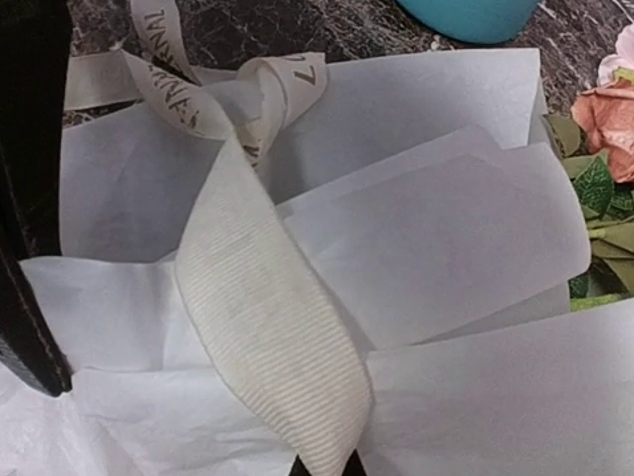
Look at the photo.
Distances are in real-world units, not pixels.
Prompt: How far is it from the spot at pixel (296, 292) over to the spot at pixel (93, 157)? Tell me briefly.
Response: Best guess: 136 mm.

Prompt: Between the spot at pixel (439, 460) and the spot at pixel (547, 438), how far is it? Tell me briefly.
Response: About 26 mm.

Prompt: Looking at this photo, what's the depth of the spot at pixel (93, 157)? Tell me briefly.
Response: The camera is 172 mm from the spot at pixel (93, 157).

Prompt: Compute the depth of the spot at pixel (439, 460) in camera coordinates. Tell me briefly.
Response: Depth: 92 mm.

